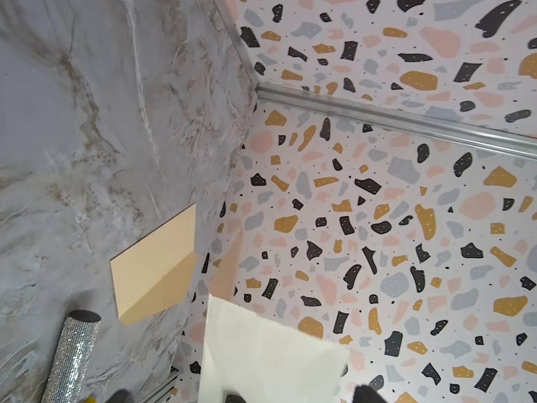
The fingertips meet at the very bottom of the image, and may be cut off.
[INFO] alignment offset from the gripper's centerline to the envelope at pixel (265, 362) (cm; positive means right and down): 1.4, 7.5
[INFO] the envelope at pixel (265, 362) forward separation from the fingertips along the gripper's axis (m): 0.081
